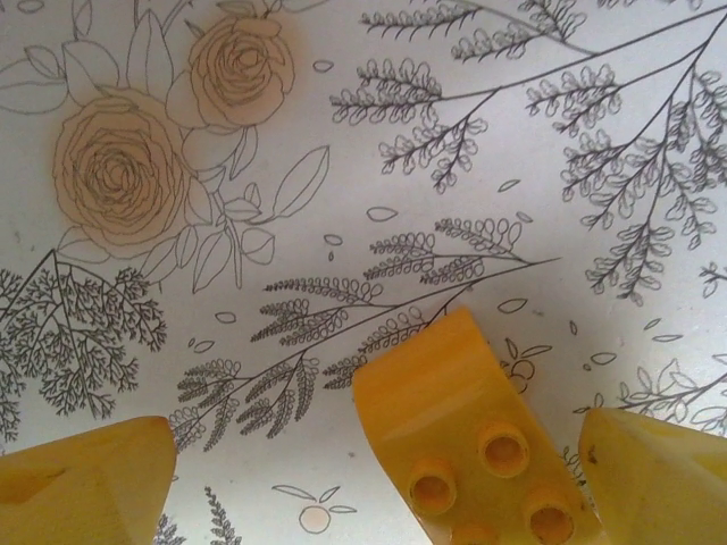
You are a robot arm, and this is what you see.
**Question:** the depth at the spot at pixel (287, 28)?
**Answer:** It's roughly 0.103 meters from the lens.

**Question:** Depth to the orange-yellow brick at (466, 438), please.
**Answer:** Approximately 0.084 meters.

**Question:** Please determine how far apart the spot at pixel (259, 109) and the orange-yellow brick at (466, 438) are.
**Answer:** They're about 0.087 meters apart.

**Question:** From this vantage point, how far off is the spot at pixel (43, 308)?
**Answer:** 0.122 meters.

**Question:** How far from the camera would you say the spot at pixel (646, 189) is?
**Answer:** Looks like 0.095 meters.

